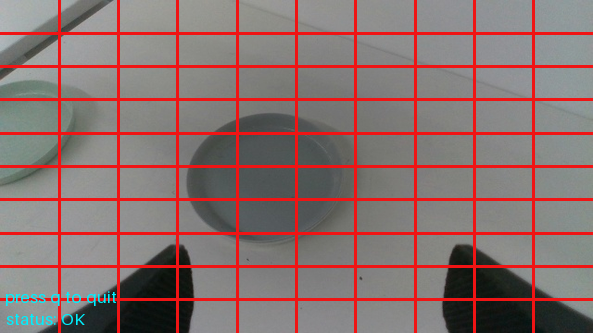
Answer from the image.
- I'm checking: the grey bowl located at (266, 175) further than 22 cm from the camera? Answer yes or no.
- yes
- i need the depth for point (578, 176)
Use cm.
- Its depth is about 49.0 cm.
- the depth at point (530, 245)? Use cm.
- I'd say 44.6 cm.
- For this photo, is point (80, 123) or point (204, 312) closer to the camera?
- That's point (204, 312).
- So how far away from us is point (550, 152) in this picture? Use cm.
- It's about 51.1 cm away.
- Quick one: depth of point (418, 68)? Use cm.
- The depth is 60.6 cm.
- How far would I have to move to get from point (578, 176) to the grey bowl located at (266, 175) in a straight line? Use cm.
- My estimate is 36.6 cm.
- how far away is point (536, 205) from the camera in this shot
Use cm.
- Its depth is about 47.2 cm.
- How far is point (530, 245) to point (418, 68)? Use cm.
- About 28.5 cm, straight-line.
